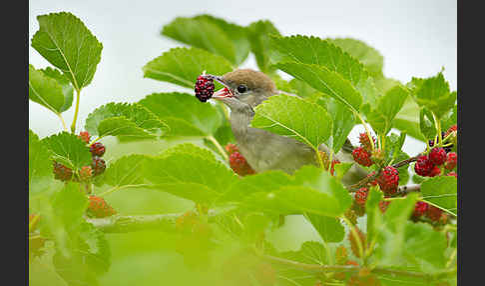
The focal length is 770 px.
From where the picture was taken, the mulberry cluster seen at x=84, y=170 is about 32.5 cm away.
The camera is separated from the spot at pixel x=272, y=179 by 26.6 cm.
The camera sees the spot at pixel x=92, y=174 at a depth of 33.1 cm.
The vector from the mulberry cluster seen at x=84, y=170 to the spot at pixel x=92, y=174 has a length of 0.6 cm.
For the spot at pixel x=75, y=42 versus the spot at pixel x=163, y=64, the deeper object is the spot at pixel x=163, y=64.
